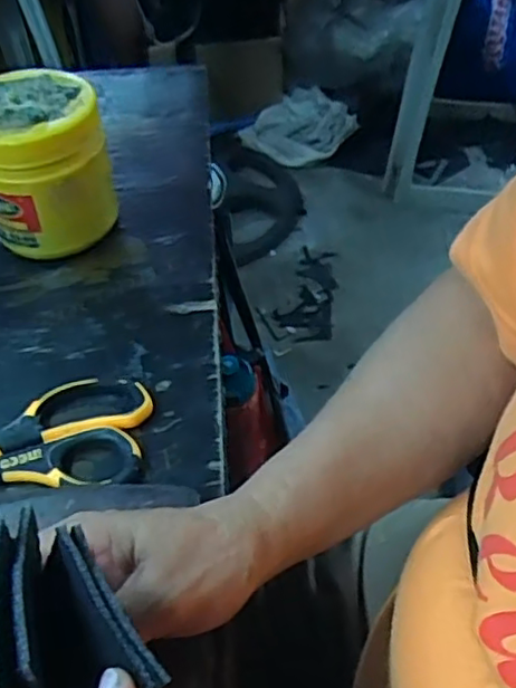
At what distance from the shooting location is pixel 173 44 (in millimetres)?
1471

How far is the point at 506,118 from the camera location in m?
1.789

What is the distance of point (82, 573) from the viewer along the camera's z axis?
209 millimetres

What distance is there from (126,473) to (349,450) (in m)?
0.125

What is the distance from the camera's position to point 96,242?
1.697ft

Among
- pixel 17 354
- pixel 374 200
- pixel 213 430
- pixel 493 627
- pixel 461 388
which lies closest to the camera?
pixel 493 627

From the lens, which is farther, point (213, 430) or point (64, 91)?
point (64, 91)

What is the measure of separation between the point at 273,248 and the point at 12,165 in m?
1.172

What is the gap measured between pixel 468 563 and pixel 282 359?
110.9 centimetres

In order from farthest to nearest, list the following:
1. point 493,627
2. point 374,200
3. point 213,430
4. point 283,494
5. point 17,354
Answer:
point 374,200 > point 17,354 > point 213,430 > point 283,494 > point 493,627

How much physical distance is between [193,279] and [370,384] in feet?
0.601

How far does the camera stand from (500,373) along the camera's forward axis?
35.8 centimetres

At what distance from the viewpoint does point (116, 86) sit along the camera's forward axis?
2.205 ft

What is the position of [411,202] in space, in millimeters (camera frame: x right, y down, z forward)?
(349, -315, 1719)

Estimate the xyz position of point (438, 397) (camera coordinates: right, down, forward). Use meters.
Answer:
(0.088, 0.027, 0.350)

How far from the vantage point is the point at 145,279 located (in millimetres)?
499

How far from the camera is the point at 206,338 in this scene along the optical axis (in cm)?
45.6

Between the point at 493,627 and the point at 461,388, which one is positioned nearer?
the point at 493,627

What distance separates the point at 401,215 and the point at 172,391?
1.363m

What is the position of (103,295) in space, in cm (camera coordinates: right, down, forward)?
(-10.8, -3.2, 48.8)

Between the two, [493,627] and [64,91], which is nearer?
[493,627]

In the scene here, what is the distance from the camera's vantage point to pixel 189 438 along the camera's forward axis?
40.0cm

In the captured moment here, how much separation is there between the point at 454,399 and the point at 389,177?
1388mm
